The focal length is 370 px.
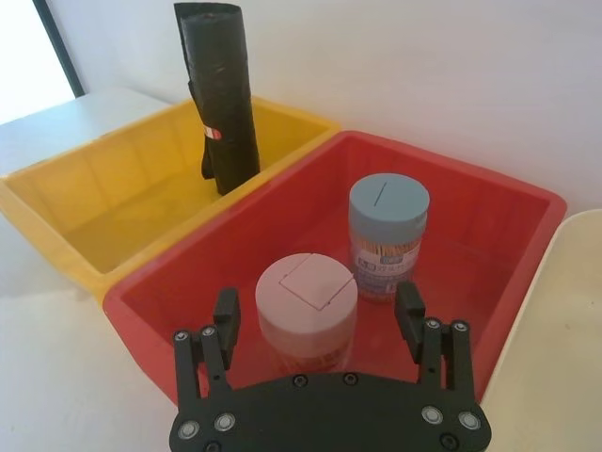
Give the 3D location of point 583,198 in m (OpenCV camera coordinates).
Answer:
(0.208, -0.021, 0.271)

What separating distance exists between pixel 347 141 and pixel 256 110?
0.385 feet

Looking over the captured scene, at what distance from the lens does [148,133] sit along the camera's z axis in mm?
372

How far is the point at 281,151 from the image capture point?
0.385m

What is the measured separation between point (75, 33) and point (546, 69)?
0.766 metres

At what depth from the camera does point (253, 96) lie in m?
0.401

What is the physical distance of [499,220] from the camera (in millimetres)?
273

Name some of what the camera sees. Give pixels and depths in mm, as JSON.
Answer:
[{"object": "blue-lidded jar", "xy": [388, 202], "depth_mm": 224}, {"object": "pink-lidded jar", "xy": [307, 287], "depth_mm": 176}, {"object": "yellow bin", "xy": [113, 188], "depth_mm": 365}]

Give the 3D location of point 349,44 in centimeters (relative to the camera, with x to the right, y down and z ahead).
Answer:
(4.2, -16.2, 32.9)

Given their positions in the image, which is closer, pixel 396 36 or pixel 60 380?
pixel 60 380

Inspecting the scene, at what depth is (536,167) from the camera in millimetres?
281

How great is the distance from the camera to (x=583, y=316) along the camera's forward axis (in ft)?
0.811

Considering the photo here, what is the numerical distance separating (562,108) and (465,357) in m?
0.209

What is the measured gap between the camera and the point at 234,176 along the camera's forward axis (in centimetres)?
35.1

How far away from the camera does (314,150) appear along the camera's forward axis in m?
0.306

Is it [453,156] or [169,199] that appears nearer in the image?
[453,156]

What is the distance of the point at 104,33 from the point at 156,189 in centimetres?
38.9

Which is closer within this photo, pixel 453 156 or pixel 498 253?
pixel 498 253
